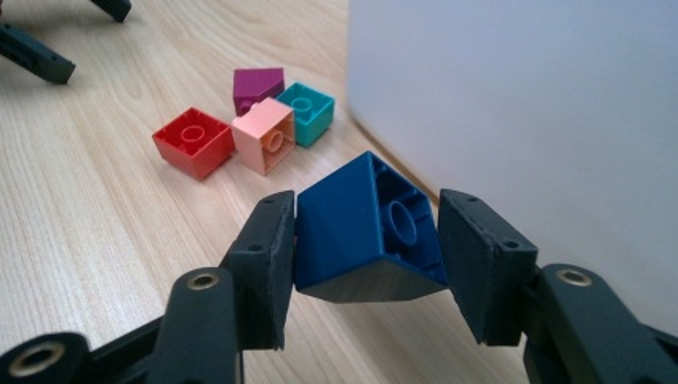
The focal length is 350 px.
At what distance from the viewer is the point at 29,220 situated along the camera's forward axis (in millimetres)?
182

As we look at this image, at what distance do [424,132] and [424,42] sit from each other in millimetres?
45

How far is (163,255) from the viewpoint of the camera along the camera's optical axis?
0.573 ft

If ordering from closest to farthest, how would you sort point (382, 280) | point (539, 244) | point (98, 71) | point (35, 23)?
point (382, 280)
point (539, 244)
point (98, 71)
point (35, 23)

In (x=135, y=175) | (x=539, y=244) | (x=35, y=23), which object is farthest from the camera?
(x=35, y=23)

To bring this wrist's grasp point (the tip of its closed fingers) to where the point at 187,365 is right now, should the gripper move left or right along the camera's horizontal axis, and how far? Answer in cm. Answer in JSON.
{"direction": "left", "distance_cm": 3.0}

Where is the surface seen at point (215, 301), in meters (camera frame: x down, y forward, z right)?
(0.019, 0.060, -0.021)

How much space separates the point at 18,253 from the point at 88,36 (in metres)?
0.213

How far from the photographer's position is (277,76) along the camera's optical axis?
0.221m

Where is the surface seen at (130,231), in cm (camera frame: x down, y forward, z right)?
(2.1, 18.2, -10.9)

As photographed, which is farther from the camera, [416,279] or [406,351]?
[406,351]

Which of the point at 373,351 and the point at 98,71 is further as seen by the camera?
the point at 98,71

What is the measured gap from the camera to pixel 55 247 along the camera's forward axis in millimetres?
173

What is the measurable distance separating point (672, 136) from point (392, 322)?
0.121 metres

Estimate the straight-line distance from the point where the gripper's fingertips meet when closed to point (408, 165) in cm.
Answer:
10.1

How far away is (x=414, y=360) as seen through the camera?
152 mm

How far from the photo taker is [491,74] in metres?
0.130

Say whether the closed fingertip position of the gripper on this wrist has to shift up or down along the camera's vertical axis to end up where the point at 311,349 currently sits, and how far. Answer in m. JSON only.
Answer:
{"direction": "down", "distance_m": 0.063}

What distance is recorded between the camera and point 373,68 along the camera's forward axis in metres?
0.189

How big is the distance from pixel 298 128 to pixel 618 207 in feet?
0.525

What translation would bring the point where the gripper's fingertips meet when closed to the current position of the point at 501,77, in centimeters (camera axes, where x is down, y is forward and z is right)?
(-4.9, 1.5, 5.1)

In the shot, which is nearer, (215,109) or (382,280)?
(382,280)

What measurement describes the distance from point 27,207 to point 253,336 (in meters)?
0.189

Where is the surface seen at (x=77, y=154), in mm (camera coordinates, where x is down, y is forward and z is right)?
(-23, 212, -160)

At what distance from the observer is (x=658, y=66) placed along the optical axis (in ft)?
0.294

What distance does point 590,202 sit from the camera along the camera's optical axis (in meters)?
0.123

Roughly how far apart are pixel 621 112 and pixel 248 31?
0.968 ft
